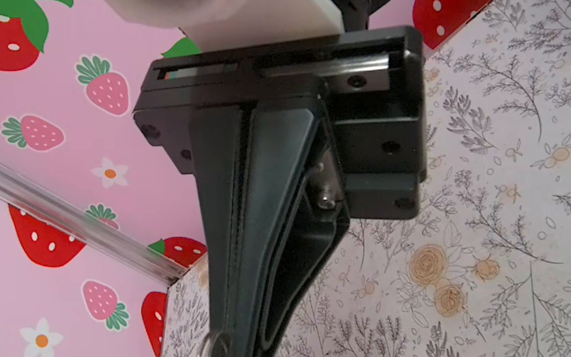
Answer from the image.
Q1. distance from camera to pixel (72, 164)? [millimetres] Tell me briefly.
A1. Pixel (72, 164) sits 720 mm from the camera.

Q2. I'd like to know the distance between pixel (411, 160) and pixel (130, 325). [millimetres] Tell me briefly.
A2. Going straight from pixel (411, 160) to pixel (130, 325) covers 715 mm.

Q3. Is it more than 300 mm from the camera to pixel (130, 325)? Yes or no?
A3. Yes

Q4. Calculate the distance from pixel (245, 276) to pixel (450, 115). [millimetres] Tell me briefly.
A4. The direct distance between pixel (245, 276) and pixel (450, 115) works out to 443 mm.

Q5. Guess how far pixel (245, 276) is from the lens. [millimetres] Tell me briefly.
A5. Seen from the camera, pixel (245, 276) lies at a depth of 133 mm.

